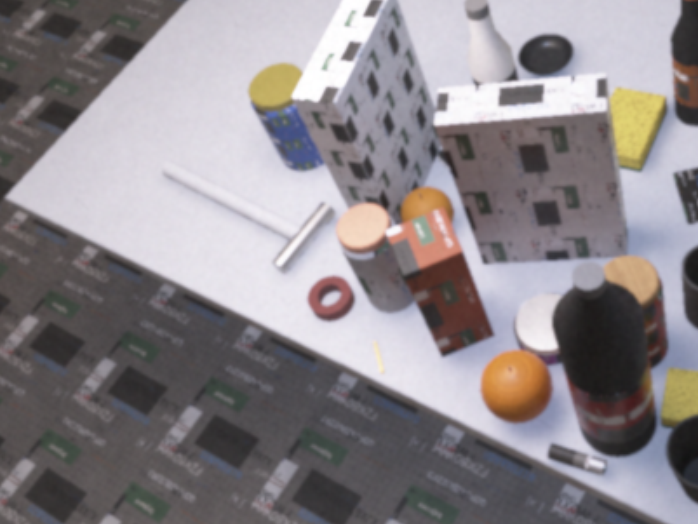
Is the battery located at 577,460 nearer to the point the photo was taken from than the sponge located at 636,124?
yes

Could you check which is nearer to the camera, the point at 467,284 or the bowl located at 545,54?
the point at 467,284

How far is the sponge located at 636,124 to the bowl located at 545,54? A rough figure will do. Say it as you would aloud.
twenty-two centimetres

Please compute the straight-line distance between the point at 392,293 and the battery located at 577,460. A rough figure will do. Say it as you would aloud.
thirty-one centimetres

